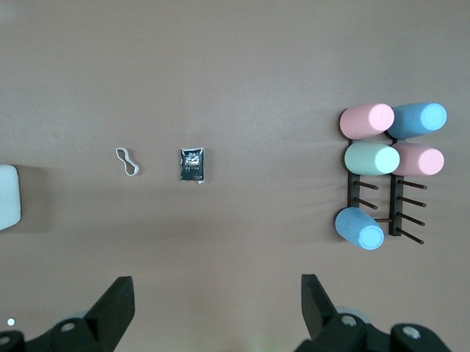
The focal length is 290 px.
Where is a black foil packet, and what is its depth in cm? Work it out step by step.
Position in the image: (192, 166)
Edge pixels: (191, 149), (192, 180)
Apparent span = √((192 − 191)² + (180 − 149)²) = 31 px
Real span ≈ 7.2 cm
Distance = focal length × real span / apparent span = 290 × 7.2 / 31 = 67.4 cm
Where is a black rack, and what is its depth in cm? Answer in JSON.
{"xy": [396, 205], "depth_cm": 68.1}
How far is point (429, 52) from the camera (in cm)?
64.7
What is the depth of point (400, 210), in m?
0.683
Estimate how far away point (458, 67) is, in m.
0.653
